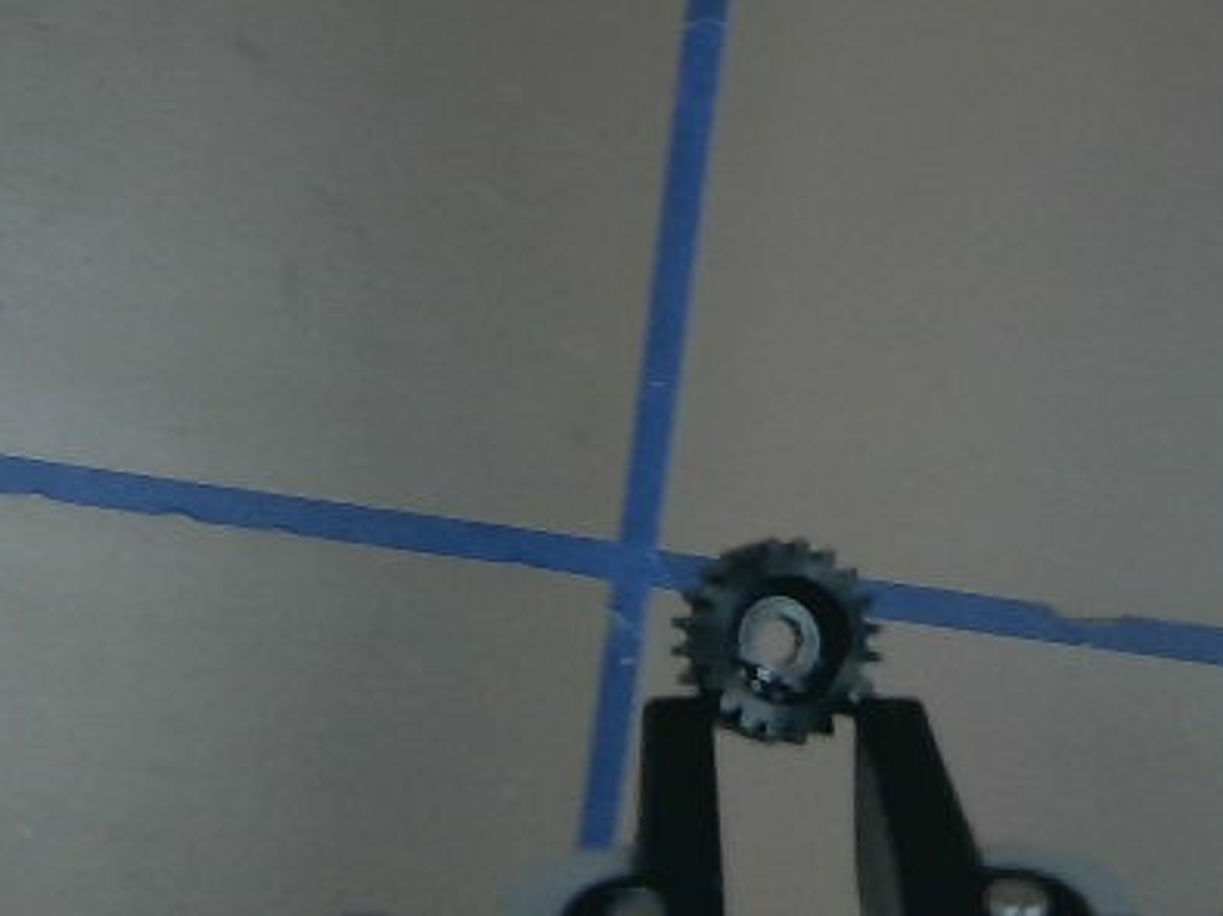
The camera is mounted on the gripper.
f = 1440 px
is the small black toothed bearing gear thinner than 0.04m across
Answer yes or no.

yes

